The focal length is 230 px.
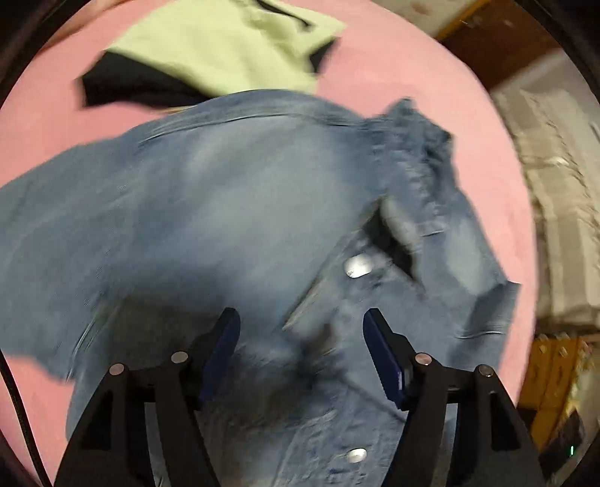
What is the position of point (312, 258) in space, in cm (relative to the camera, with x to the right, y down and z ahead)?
(1.1, 0.3, 15.0)

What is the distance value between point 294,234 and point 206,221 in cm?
5.6

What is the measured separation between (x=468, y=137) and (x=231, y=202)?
17.10 inches

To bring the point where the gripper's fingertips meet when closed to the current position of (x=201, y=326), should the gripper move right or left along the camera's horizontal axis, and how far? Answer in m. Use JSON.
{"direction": "left", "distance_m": 0.054}

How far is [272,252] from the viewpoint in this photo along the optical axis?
144mm

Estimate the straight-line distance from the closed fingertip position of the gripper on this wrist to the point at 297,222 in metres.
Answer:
0.060

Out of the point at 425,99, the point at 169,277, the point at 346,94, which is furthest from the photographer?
the point at 425,99

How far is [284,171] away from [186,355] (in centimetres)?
13.1

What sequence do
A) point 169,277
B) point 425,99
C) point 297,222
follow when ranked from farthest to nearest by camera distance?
1. point 425,99
2. point 297,222
3. point 169,277

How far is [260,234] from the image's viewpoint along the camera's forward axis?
0.144 metres

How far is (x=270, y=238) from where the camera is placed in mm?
145

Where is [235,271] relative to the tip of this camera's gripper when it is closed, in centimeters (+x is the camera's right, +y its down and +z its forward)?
(-3.5, -2.5, 0.4)

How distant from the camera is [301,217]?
0.503ft

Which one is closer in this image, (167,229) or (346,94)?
(167,229)

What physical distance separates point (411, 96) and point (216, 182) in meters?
0.319

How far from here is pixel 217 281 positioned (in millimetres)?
131

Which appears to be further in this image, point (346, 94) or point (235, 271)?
point (346, 94)

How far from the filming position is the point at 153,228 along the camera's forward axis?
0.126 meters

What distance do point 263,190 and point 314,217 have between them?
0.126 feet

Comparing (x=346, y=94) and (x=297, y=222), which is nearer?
(x=297, y=222)

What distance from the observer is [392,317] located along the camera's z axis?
16.1 centimetres

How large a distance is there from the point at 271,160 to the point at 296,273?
0.081m

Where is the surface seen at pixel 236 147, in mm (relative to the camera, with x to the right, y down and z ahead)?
(-42, -76, 149)

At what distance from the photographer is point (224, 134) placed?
0.485ft

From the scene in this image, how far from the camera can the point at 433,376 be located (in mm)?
63

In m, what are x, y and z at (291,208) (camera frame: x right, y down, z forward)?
(-0.003, -0.031, 0.153)

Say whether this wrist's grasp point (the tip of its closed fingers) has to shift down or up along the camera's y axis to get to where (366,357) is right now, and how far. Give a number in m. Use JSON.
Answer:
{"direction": "down", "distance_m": 0.035}
